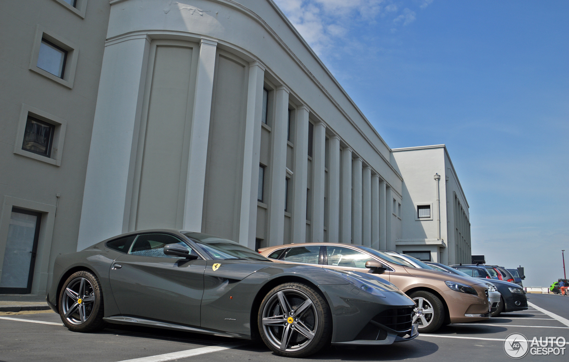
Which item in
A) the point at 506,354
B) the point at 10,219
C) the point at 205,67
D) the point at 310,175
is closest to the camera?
the point at 506,354

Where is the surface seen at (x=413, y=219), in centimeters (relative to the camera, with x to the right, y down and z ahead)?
(1268, 373, 4353)

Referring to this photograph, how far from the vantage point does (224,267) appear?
182 inches

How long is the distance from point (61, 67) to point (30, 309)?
889 centimetres

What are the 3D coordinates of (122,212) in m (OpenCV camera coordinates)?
(-5.04, 0.99, 13.75)

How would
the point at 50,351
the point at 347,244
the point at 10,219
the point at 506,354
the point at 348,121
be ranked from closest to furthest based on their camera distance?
1. the point at 50,351
2. the point at 506,354
3. the point at 347,244
4. the point at 10,219
5. the point at 348,121

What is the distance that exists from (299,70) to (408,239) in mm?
25727

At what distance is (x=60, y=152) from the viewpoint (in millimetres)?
13914

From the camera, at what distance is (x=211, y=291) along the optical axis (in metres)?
4.50

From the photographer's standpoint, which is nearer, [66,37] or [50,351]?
[50,351]

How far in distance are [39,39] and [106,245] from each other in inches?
419

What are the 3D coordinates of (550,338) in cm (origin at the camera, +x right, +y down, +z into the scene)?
(385, 228, 641)

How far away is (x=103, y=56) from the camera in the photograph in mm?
15820

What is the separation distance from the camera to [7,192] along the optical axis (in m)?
12.2

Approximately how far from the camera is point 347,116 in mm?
27031

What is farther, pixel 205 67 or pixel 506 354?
pixel 205 67

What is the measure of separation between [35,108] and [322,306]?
1243cm

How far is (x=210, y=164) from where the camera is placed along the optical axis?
15.1 metres

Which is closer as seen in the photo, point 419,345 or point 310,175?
point 419,345

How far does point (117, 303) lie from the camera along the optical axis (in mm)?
5031

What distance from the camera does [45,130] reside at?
13.7 metres

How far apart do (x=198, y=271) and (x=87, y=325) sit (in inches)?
63.3

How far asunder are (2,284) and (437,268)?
1131 cm
